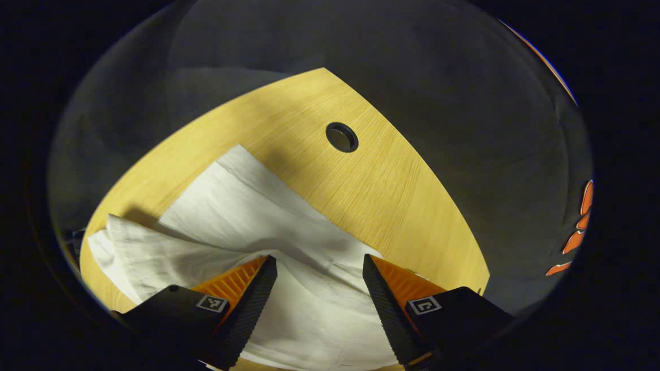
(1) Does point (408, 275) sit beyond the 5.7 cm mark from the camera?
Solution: yep
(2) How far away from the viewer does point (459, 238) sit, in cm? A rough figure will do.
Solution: Point (459, 238) sits about 39 cm away.
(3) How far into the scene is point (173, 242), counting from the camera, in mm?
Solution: Depth: 111 mm.
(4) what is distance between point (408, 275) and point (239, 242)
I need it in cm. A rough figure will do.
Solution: 15 cm or so.
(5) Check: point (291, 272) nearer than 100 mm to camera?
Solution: nope
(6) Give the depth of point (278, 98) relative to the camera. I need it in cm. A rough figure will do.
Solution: 23 cm from the camera.
